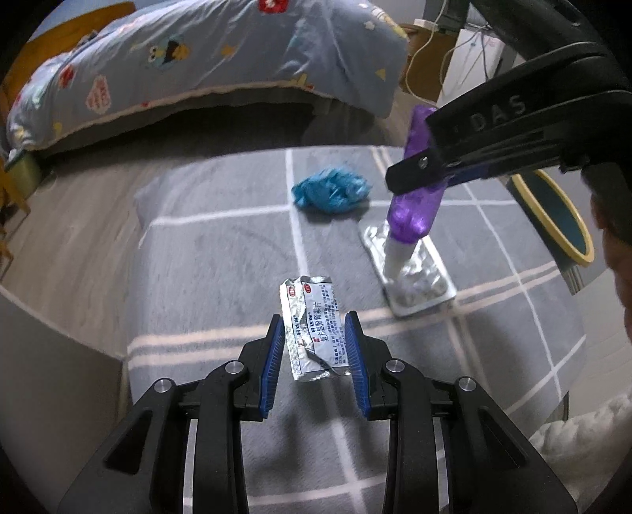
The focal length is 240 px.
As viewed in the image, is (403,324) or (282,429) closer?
(282,429)

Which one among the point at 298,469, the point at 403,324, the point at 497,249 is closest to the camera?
the point at 298,469

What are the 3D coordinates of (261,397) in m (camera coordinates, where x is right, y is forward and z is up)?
(-0.017, 0.066, -0.042)

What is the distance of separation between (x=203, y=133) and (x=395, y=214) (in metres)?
0.825

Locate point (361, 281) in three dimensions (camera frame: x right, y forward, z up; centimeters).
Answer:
(3.8, 20.3, -1.7)

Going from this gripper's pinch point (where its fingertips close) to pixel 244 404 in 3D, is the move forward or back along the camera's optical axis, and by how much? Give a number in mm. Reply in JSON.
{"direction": "back", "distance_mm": 68}

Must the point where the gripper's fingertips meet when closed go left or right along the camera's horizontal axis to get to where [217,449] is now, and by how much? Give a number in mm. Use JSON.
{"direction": "left", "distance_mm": 23}

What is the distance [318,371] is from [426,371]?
10.4cm

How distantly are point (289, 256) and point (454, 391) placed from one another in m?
0.169

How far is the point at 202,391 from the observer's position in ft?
0.200

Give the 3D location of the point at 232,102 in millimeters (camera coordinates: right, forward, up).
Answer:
(-241, 562, 457)

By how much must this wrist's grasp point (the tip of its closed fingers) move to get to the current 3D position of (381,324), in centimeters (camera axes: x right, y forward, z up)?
(5.2, 5.3, -1.5)

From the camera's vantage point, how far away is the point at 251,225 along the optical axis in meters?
0.222

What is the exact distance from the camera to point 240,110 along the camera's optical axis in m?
0.810

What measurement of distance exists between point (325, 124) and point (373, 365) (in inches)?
26.92

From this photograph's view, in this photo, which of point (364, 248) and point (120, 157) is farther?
point (120, 157)

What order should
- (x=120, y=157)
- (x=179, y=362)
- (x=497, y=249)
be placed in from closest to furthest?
1. (x=179, y=362)
2. (x=497, y=249)
3. (x=120, y=157)

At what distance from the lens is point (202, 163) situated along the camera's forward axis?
0.263m

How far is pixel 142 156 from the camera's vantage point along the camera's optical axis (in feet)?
2.073

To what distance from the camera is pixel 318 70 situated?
44.1 cm

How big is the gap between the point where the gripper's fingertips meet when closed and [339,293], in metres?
0.068

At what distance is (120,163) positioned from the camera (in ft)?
2.017

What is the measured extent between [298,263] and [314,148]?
6.85 inches

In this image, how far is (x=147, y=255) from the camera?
192mm

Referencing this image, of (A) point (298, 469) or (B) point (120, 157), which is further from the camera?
(B) point (120, 157)

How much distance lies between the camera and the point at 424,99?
1178mm

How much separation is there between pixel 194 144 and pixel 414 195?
78.6 centimetres
